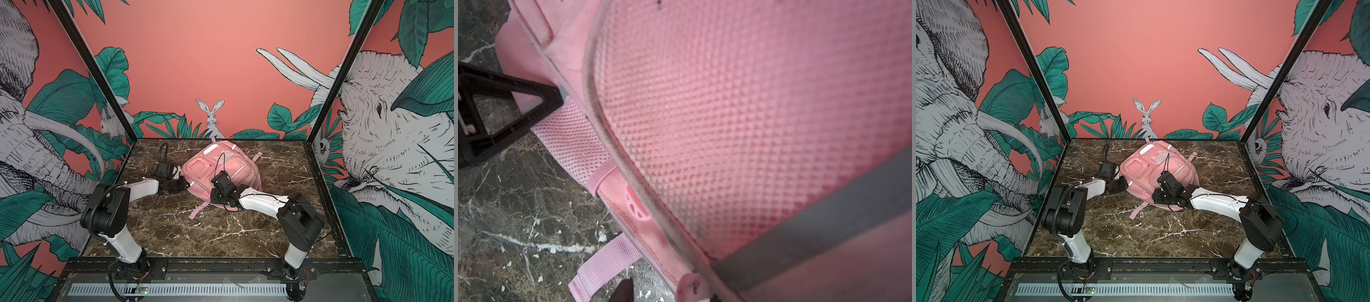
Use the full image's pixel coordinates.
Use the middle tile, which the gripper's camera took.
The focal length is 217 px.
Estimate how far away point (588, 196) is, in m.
0.207
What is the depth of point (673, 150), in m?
0.067
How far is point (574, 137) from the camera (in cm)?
17.7
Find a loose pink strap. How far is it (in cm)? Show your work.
Position in the image: (604, 267)
Endpoints: (590, 257), (610, 280)
Size in the image = √((610 - 590)² + (280 - 257)²) = 30 px
Real size ≈ 2.7 cm
Depth = focal length · real size / size in the image = 217 · 2.7 / 30 = 19.5 cm
